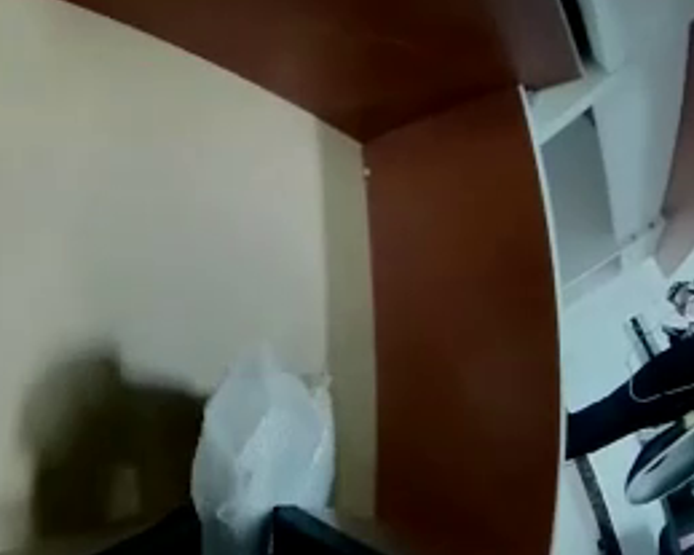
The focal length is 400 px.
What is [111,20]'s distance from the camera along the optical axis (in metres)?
0.14

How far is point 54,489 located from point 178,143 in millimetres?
142

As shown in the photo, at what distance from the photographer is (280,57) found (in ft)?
0.59

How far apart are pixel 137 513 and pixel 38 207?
115mm

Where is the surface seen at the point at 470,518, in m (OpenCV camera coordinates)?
(0.068, 0.120, 0.189)

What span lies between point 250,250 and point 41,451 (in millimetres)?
118

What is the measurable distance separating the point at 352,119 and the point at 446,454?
19.1cm

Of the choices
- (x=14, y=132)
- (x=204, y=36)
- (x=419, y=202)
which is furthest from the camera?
(x=419, y=202)

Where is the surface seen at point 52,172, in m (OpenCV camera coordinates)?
(-0.099, -0.039, 0.115)

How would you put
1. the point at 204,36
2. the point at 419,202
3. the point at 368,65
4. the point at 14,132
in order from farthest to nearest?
the point at 419,202, the point at 368,65, the point at 204,36, the point at 14,132

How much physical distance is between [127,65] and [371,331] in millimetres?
181

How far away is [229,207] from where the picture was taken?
0.17 m

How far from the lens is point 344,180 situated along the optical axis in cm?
23.6

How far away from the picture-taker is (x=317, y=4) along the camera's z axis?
0.15 metres

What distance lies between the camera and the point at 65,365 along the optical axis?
10.7 cm

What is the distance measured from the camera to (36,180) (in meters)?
0.11

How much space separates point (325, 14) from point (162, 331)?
14.7 cm

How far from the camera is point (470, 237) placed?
214mm

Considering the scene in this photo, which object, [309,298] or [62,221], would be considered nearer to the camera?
[62,221]

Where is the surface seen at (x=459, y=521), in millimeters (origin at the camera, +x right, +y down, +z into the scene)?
(63, 123, 192)

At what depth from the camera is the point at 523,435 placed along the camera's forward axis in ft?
0.61

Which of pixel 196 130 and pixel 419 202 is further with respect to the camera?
pixel 419 202
